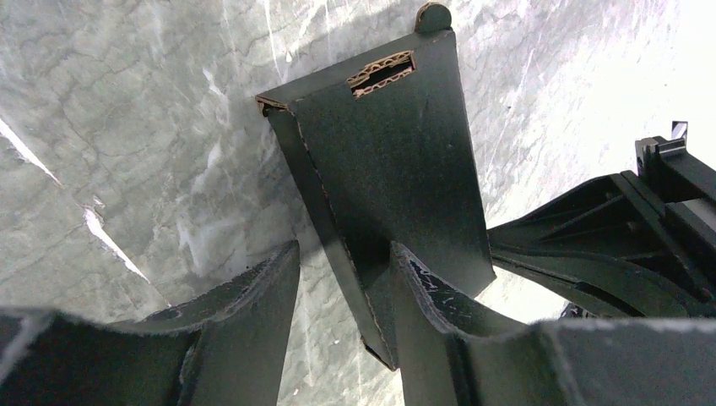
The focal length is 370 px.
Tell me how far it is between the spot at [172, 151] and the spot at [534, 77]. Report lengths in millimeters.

234 millimeters

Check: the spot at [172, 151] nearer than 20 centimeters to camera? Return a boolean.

True

